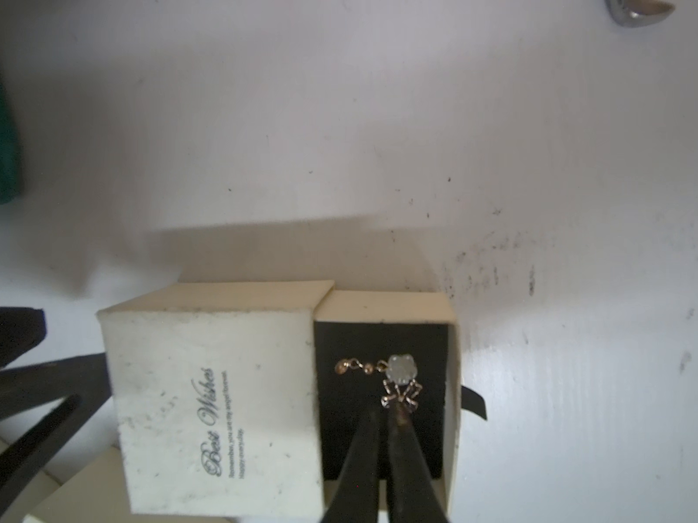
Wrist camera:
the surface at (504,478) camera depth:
13.7 centimetres
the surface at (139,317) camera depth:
11.3 centimetres
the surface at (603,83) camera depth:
11.1 centimetres
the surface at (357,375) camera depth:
10.5 centimetres
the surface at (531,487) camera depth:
13.6 centimetres
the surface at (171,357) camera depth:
11.3 centimetres
